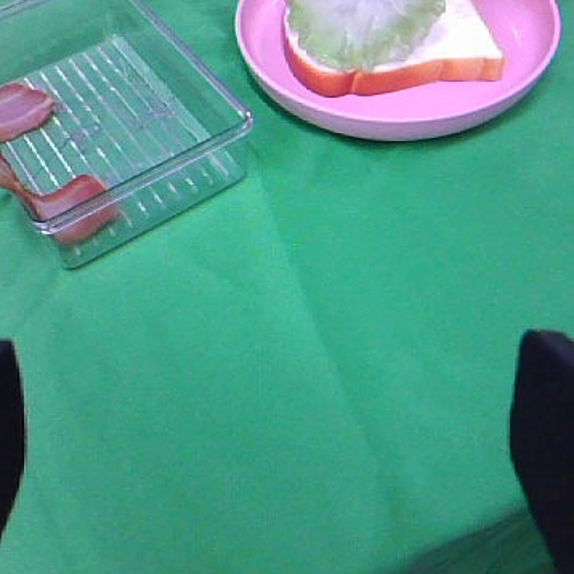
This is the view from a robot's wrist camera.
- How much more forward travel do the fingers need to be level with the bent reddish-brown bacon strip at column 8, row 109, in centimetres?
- 40.8 cm
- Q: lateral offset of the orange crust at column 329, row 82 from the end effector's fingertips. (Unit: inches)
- 1.9 in right
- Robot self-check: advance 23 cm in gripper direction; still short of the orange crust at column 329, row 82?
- yes
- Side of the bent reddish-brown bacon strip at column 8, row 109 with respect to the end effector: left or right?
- left
